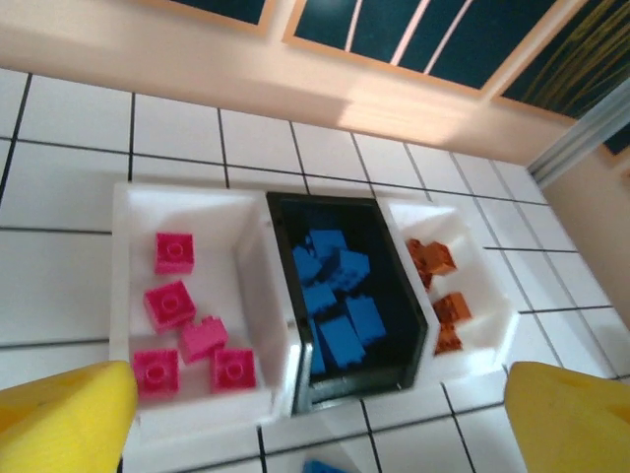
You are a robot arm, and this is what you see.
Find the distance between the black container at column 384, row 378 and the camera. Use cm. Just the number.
33.1

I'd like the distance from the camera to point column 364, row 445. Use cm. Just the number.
33.4

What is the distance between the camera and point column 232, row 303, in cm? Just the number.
35.7

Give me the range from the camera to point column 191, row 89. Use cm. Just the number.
47.7

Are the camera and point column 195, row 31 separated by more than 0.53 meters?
no

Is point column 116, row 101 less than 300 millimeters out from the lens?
no

